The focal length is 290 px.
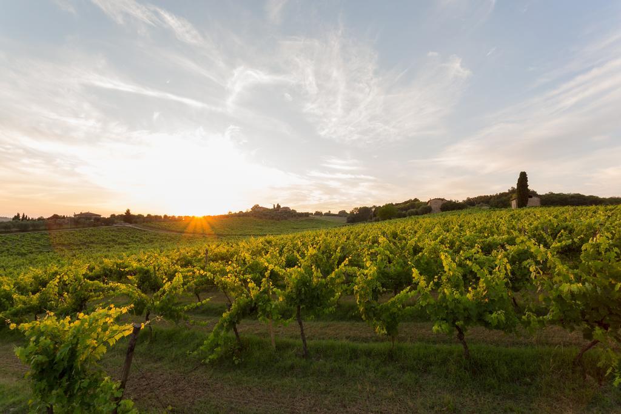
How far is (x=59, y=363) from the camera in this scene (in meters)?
4.73

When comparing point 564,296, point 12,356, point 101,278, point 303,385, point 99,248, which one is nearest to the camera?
point 564,296

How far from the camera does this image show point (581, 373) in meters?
6.70

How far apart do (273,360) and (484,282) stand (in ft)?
20.8

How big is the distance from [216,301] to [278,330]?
621 cm

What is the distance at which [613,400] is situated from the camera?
5996 mm

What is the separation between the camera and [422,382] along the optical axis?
7219 millimetres

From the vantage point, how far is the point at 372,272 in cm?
884

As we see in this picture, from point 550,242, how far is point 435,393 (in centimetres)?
1006

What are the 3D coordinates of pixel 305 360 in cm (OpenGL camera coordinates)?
(-15, -452, -855)

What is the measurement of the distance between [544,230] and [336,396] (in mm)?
15239

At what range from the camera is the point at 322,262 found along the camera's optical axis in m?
13.7

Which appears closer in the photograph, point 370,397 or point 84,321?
point 84,321

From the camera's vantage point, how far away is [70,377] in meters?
4.79

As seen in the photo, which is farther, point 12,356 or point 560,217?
point 560,217

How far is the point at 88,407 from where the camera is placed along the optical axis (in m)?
4.80

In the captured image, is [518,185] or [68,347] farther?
[518,185]

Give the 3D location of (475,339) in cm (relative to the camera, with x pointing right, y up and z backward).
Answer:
(515, -415, -912)

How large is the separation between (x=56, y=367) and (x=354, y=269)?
750 cm

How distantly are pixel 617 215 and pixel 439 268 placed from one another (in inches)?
796

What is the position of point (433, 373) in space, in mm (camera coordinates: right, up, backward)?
(3170, -4284, -7488)

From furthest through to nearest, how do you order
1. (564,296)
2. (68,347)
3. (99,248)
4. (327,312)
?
(99,248)
(327,312)
(564,296)
(68,347)

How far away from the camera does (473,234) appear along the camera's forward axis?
46.9ft
